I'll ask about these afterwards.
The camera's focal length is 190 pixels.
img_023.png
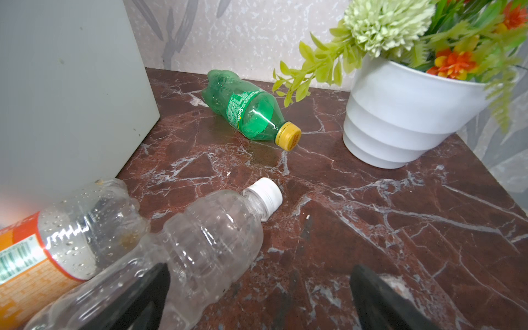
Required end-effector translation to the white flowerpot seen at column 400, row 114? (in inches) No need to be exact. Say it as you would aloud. six inches right, then two inches up, then five inches forward
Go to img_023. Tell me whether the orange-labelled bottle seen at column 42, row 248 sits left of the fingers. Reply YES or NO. YES
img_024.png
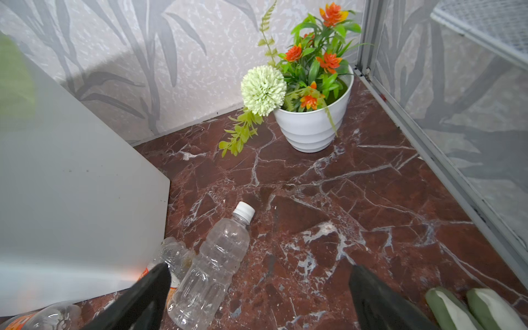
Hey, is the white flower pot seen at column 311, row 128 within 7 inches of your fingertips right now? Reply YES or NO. NO
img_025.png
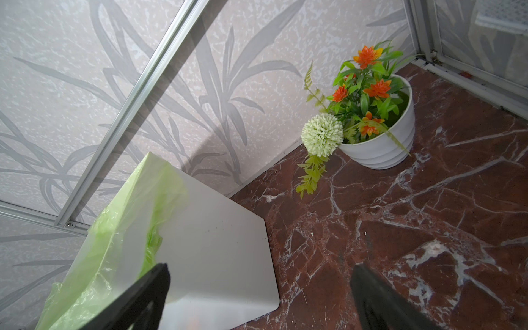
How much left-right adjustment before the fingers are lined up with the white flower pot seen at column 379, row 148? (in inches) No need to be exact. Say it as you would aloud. seven inches right
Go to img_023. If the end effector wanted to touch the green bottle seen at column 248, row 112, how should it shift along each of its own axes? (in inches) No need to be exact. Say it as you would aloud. zero inches left, then two inches up, then seven inches forward
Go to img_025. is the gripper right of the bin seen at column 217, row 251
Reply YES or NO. YES
